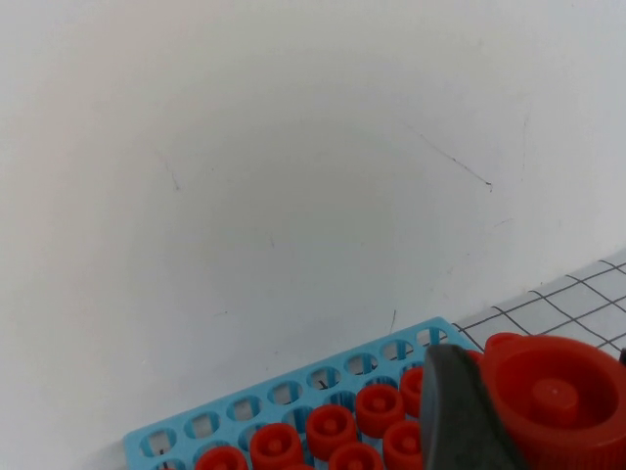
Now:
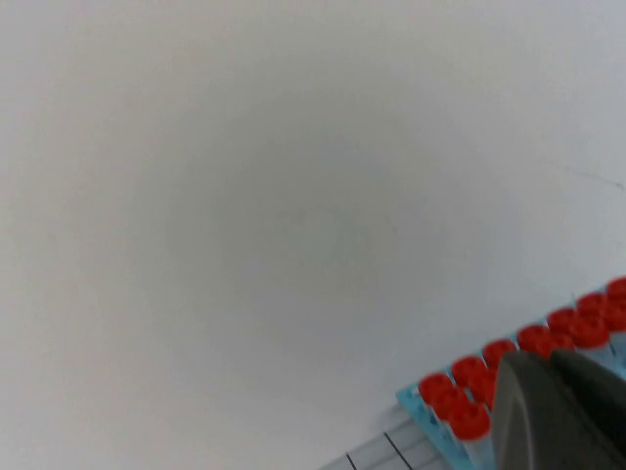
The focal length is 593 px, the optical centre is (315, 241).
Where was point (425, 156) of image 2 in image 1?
[258, 93]
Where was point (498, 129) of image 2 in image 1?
[371, 83]
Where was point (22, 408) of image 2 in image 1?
out of view
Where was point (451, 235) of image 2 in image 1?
[267, 217]
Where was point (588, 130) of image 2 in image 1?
[481, 117]
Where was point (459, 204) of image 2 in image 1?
[289, 176]
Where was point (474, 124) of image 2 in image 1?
[341, 66]
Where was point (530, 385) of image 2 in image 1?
on the gripper
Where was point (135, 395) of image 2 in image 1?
out of view
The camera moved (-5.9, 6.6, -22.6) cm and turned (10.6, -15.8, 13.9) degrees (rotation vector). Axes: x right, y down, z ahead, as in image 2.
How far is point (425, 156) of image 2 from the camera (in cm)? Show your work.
Same point in image 1: (258, 93)
Lens distortion: small
Corrected for the turn = (258, 93) rotated by (-10.6, 15.8, -13.9) degrees = (401, 203)
Disparity in y = 203 - 156 = 47 px
Pixels from centre = 203 - 241 = -38 px
Depth = (focal length * move down - pixels from centre * move ahead) / disparity = (593 * 6.6 - (-38) * (-22.6)) / 47 = (3913.8 - 858.8) / 47 = 3055 / 47 = 65.0 cm
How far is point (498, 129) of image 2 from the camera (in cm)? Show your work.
Same point in image 1: (371, 83)
Lens distortion: small
Corrected for the turn = (371, 83) rotated by (-10.6, 15.8, -13.9) degrees = (510, 161)
Disparity in y = 161 - 129 = 32 px
Pixels from centre = 161 - 241 = -80 px
Depth = (focal length * move down - pixels from centre * move ahead) / disparity = (593 * 6.6 - (-80) * (-22.6)) / 32 = (3913.8 - 1808) / 32 = 2105.8 / 32 = 65.8 cm
